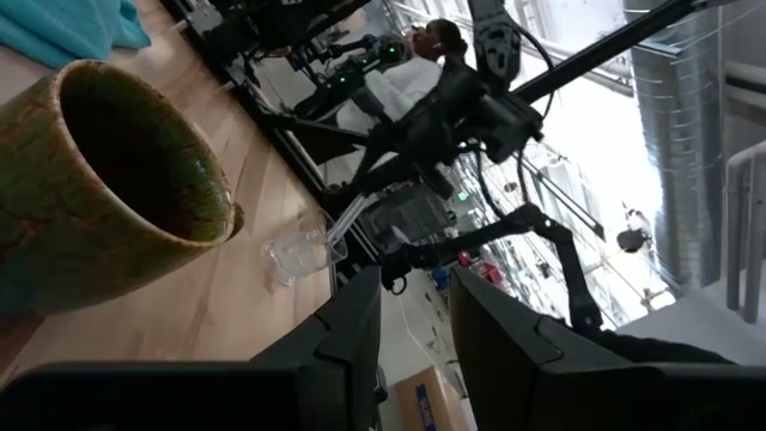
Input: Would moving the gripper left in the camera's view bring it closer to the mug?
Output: yes
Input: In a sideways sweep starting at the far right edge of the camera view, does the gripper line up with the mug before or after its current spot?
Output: after
